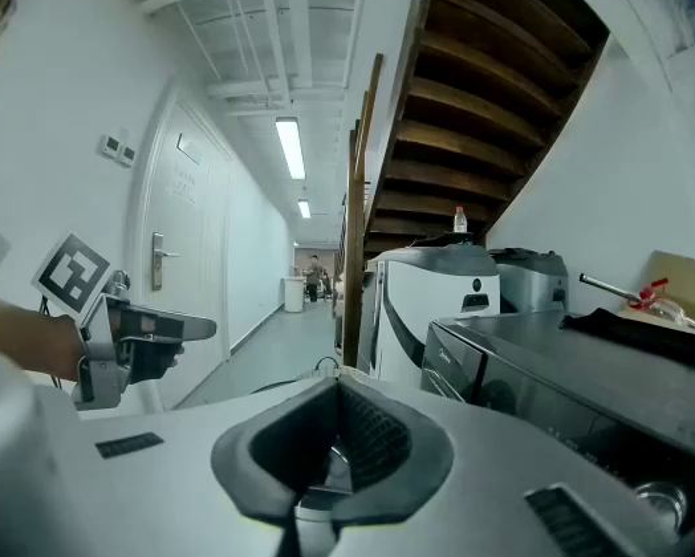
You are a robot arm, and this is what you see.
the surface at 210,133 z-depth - 124 cm
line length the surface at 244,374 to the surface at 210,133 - 211 cm
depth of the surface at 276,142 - 219 cm
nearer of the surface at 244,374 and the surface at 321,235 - The surface at 244,374
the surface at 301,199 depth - 364 cm
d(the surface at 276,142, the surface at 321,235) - 207 cm
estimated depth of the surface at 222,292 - 177 cm
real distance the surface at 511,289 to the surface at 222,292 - 232 cm
